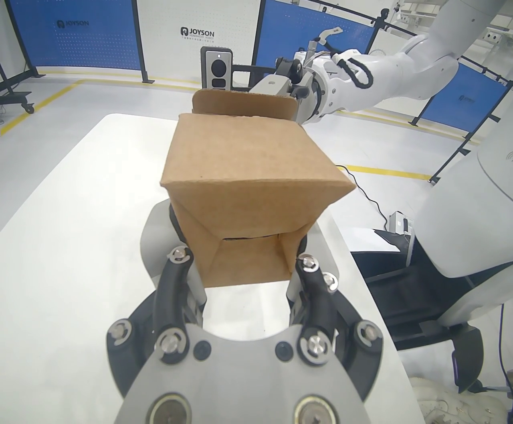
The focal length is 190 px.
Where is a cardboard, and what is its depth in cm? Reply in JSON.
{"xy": [248, 183], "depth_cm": 7.2}
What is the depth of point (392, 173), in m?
1.865
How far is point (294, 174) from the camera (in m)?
0.076
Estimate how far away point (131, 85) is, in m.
2.397
